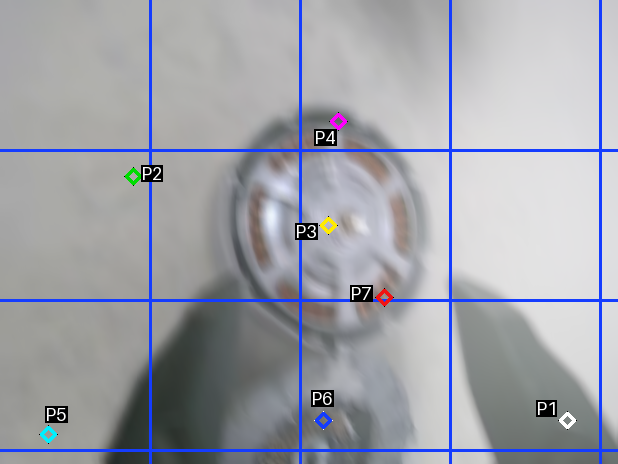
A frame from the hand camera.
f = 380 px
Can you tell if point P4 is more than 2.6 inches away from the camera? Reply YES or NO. YES.
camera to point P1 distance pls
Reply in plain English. Estimated at 2.4 inches.
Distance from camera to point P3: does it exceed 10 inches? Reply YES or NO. NO.
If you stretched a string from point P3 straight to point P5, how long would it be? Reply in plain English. 4.1 inches or so.
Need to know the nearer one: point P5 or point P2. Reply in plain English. Point P5, it seems.
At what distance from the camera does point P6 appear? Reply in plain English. About 4.9 inches from the camera.
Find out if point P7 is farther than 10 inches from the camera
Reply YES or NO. NO.
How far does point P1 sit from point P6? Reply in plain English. Roughly 3.1 inches.
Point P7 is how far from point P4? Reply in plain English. Best guess: 2.8 inches.
